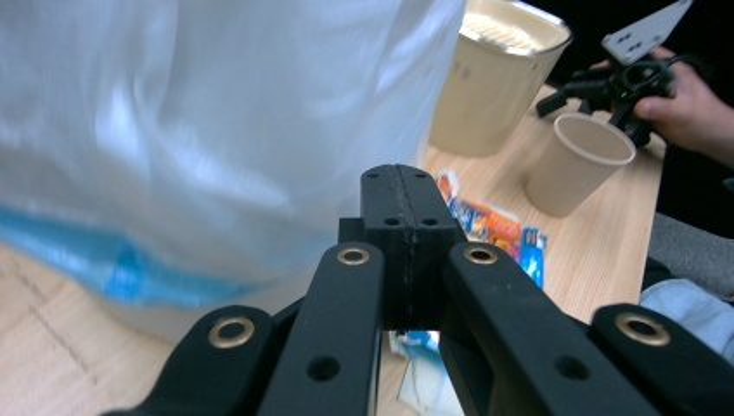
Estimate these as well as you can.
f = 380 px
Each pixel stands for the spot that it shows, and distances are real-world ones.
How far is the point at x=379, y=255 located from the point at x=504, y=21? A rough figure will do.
roughly 45 centimeters
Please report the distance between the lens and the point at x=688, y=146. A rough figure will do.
roughly 44 centimeters
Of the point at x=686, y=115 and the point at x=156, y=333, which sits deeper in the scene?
the point at x=686, y=115
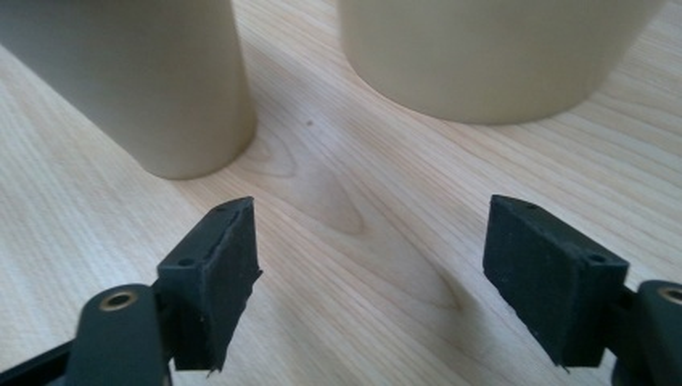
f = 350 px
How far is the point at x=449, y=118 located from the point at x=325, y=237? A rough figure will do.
roughly 7 centimeters
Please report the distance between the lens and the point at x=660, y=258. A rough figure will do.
roughly 12 centimeters
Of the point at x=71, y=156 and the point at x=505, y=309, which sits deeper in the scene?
the point at x=71, y=156
